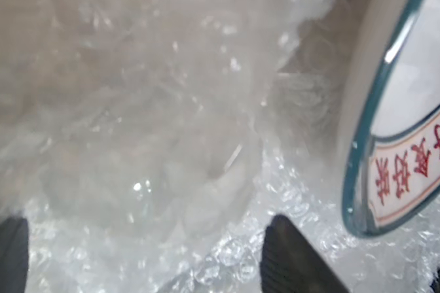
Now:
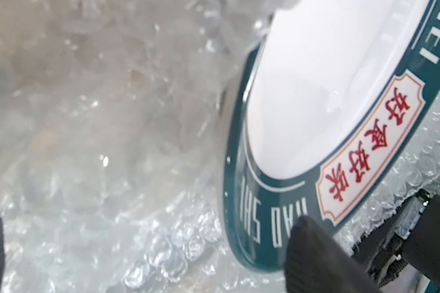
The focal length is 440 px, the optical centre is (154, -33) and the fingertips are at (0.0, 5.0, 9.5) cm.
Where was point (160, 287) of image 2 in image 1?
out of view
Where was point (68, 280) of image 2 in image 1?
[98, 288]
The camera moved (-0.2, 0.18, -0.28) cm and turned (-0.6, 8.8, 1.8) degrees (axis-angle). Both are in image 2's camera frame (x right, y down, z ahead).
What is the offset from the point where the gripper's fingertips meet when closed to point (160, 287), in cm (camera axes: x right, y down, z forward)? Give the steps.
In image 1: out of view, so can't triangulate
Estimated depth ≈ 14.4 cm
Right of the camera ≈ 0.2 cm
Down from the camera ≈ 9.8 cm
From the fingertips = (right, down, depth) - fingertips = (0.2, 9.8, 14.4) - (0.0, 5.0, 9.5) = (0.2, 4.8, 4.9) cm
Would the fingertips close on that exact spot? no
